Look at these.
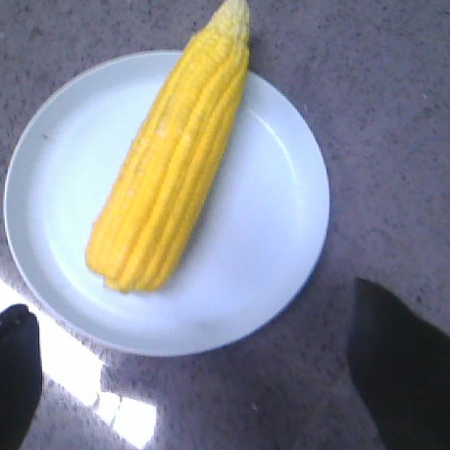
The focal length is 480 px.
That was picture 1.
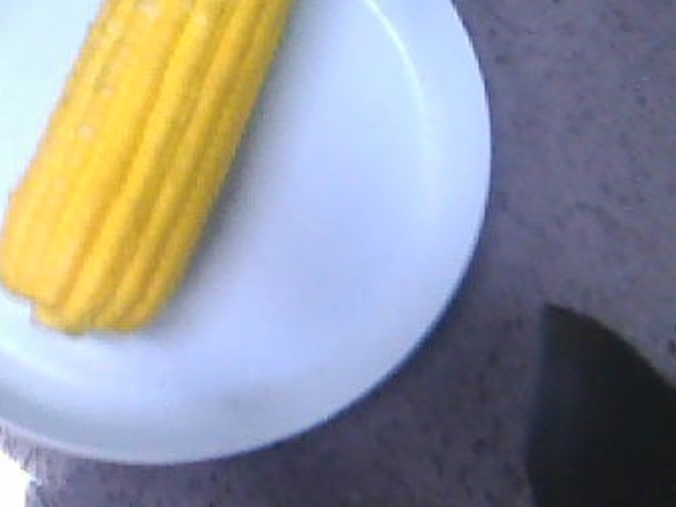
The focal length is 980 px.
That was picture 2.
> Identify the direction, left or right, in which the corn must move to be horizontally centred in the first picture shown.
Right.
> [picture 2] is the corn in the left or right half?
Left.
